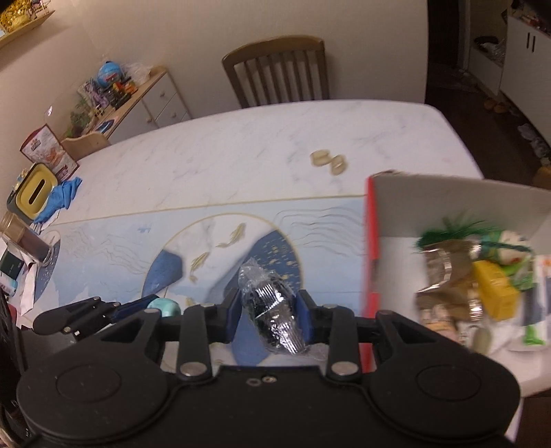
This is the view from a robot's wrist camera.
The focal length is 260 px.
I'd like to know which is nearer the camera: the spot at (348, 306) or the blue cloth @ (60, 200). The spot at (348, 306)
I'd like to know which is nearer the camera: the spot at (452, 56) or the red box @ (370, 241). The red box @ (370, 241)
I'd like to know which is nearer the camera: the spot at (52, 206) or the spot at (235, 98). The spot at (52, 206)
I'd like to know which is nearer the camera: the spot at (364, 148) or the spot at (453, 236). The spot at (453, 236)
